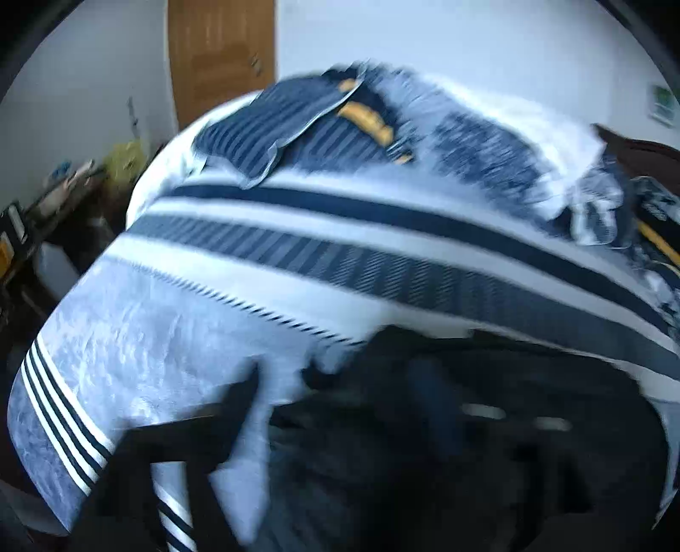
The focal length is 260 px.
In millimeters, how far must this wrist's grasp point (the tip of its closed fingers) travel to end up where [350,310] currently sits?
179

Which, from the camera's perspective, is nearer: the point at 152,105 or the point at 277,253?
the point at 277,253

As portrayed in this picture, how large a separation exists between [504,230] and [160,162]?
36.87 inches

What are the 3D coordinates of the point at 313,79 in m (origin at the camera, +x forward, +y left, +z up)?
(0.594, 0.075, 0.642)

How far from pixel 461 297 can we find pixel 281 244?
0.905 ft

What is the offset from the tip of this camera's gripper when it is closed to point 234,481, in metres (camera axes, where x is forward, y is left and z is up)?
(0.041, 0.091, -0.132)

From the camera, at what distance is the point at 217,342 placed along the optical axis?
269 millimetres

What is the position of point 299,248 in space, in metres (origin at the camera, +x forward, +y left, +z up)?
(0.387, 0.059, 0.066)

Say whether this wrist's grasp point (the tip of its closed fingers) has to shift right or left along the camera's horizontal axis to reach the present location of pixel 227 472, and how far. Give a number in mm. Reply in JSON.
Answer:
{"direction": "left", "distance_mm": 99}

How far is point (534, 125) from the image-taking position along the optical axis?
0.495m

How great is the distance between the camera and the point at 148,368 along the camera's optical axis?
235mm

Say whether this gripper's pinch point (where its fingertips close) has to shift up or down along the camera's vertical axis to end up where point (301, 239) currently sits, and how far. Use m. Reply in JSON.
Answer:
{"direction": "up", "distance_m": 0.117}

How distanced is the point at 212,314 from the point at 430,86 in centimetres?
81.7

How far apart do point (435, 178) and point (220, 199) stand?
1.747 feet

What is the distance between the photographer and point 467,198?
544 mm

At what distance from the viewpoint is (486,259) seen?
39.1 cm

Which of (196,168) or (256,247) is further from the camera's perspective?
(196,168)

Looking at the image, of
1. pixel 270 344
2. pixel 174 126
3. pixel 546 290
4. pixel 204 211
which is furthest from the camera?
pixel 174 126

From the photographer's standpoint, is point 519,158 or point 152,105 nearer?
point 519,158

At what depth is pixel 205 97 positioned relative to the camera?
1.391m

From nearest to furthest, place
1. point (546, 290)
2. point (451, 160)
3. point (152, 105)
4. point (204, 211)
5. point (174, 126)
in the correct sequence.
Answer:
point (546, 290) → point (204, 211) → point (451, 160) → point (152, 105) → point (174, 126)

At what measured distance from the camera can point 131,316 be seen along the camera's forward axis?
28.2 cm

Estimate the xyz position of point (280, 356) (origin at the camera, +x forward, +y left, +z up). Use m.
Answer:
(0.263, 0.061, -0.067)

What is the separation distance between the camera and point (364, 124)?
60.6 cm

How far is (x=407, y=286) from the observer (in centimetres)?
33.9

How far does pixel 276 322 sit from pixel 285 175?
44.2 cm

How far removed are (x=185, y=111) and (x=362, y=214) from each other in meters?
2.121
